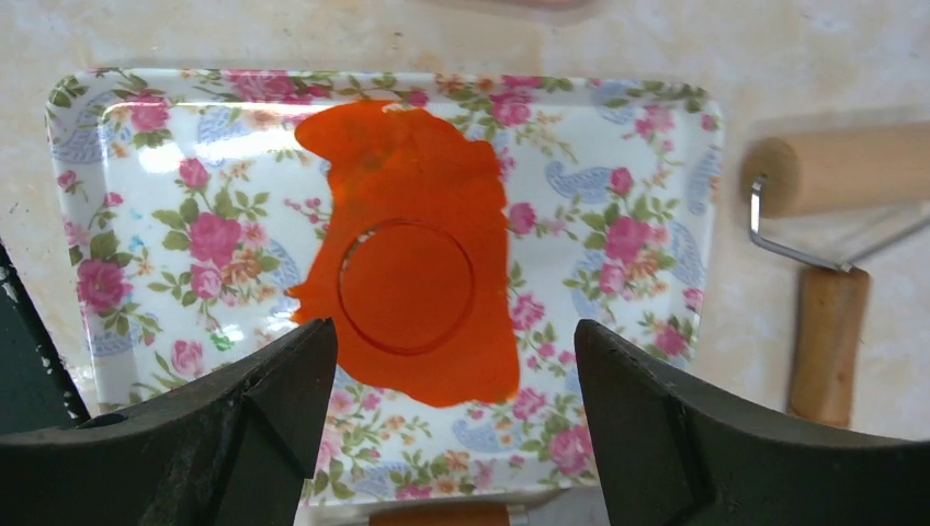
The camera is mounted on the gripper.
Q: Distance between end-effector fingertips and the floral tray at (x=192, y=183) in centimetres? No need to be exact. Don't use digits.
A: Fifteen centimetres.
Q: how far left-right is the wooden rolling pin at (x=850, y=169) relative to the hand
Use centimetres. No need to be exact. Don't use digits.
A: Right: eighteen centimetres.
